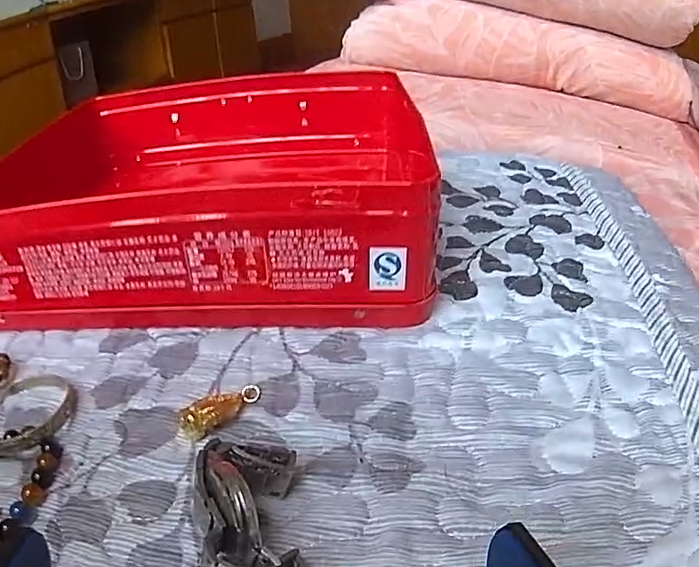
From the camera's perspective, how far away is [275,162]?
414 millimetres

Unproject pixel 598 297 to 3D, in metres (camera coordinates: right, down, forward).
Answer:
(0.128, 0.003, 0.261)

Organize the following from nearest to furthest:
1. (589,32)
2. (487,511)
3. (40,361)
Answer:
(487,511), (40,361), (589,32)

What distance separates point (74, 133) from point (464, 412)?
0.342 meters

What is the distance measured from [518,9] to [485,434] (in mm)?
846

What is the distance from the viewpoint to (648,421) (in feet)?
0.625

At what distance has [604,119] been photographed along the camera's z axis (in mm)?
763

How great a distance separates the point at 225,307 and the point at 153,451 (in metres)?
0.075

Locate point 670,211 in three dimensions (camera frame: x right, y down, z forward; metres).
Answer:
(0.441, -0.114, 0.653)

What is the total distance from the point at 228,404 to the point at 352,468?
0.054 m

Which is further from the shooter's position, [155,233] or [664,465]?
[155,233]

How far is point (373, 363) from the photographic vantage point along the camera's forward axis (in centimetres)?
22.1

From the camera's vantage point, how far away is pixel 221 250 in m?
0.218

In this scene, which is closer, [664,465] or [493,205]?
[664,465]

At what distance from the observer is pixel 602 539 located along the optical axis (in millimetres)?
148

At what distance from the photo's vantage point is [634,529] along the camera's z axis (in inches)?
5.94

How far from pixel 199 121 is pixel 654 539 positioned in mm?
401

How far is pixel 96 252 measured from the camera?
0.716ft

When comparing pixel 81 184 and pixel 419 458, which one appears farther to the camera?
pixel 81 184

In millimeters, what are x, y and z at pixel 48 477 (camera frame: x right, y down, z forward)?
(-107, 67, 165)

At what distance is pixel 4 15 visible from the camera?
5.689 ft

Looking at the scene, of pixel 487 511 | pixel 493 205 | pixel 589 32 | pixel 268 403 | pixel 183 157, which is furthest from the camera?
pixel 589 32

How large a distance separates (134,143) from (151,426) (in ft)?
0.983
